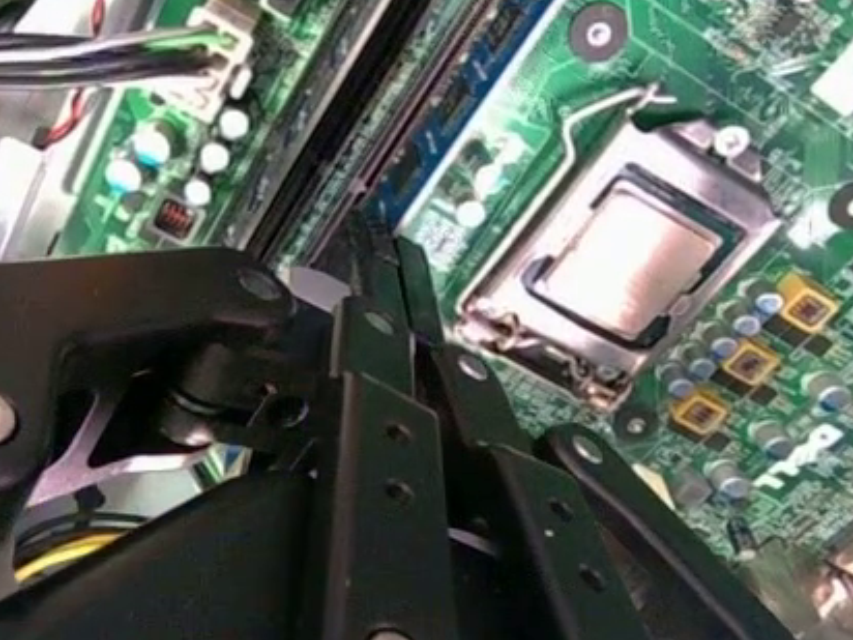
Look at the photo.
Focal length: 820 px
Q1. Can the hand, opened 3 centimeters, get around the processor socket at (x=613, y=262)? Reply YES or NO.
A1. NO

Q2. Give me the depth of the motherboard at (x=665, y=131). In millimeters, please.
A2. 174 millimeters, roughly.

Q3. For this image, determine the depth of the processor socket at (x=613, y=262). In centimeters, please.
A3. About 18.9 centimeters from the camera.

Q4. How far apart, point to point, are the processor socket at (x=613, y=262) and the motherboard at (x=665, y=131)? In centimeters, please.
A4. About 3.1 centimeters.

